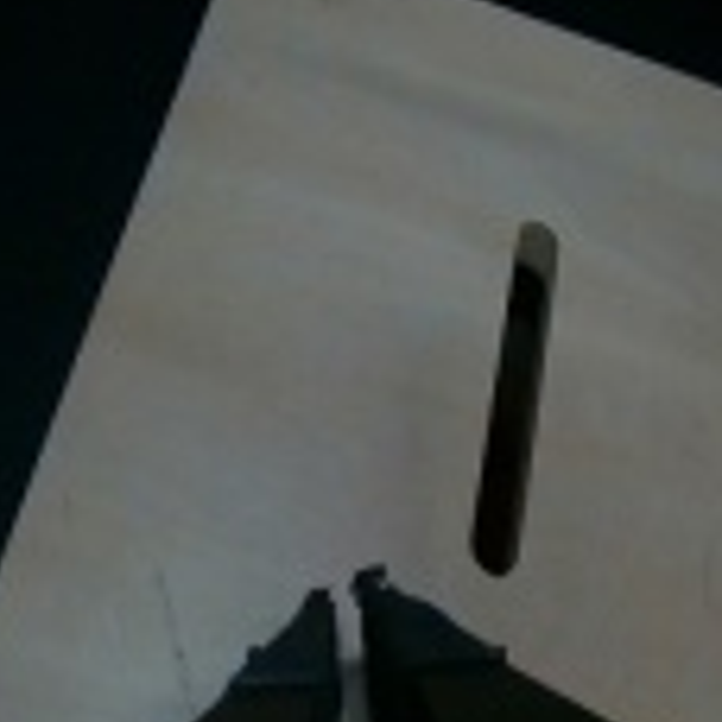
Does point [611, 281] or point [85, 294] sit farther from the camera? point [85, 294]
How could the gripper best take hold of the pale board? Pinch it by an outer edge
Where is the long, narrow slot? The slot is cut into the pale board, above and to the right of the gripper tips.
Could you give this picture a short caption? Gripper over a pale slotted board
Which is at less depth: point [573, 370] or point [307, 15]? point [573, 370]
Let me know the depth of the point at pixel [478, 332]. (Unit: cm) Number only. 17
